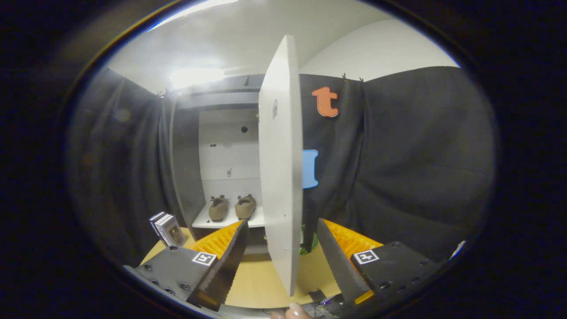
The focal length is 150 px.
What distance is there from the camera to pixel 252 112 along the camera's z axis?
29.75 inches

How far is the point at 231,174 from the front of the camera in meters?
0.772

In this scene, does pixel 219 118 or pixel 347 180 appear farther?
pixel 347 180

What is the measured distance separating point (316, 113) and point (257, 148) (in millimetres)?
511

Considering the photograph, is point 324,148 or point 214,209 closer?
point 214,209

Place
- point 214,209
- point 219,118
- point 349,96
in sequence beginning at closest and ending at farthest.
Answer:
1. point 214,209
2. point 219,118
3. point 349,96

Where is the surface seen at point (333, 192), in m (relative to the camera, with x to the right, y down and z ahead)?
(0.359, 0.241, 1.063)

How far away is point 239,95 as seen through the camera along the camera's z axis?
0.383m

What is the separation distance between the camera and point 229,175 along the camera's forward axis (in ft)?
2.527

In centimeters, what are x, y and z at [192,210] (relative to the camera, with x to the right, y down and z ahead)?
(-43.6, 23.7, 53.4)

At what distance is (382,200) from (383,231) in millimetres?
278

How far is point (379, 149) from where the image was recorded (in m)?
0.851

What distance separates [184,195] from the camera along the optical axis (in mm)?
481

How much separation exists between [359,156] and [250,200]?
0.849 m

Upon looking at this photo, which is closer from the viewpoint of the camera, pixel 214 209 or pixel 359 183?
pixel 214 209

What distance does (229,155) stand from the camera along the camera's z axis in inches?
29.78

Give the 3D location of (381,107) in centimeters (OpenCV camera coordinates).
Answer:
(65.4, -45.9, 78.0)

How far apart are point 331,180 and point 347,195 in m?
0.229

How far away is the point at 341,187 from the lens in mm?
1069

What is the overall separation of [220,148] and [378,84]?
117.9 centimetres

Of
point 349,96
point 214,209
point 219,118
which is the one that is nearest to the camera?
point 214,209

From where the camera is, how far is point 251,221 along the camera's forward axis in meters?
0.579

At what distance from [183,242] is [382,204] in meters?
1.405
